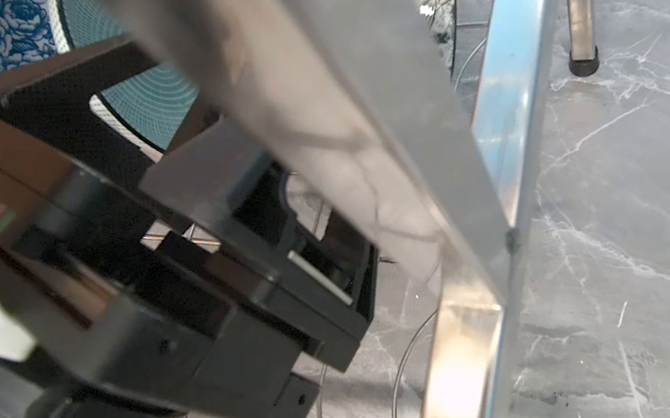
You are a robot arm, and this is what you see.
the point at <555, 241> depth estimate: 21.9 cm
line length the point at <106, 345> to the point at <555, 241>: 19.2 cm
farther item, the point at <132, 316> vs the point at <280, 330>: the point at <280, 330>
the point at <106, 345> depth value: 9.1 cm
